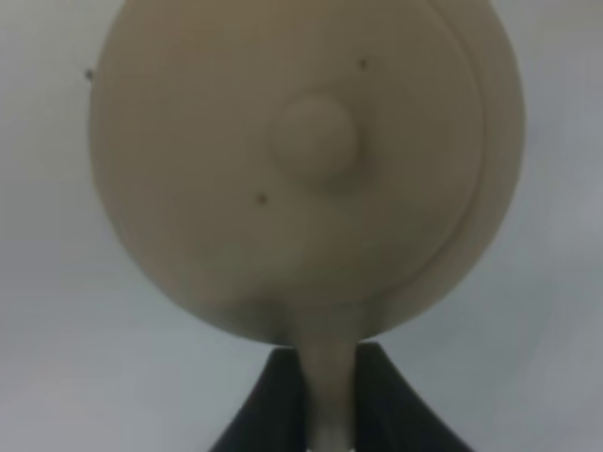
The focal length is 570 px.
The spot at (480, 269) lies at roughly 256 mm from the camera.
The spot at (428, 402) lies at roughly 278 mm from the camera.
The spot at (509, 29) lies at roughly 219 mm from the camera.
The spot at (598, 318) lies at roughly 277 mm from the camera.
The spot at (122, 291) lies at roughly 231 mm from the camera.
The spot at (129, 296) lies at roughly 232 mm from the camera.
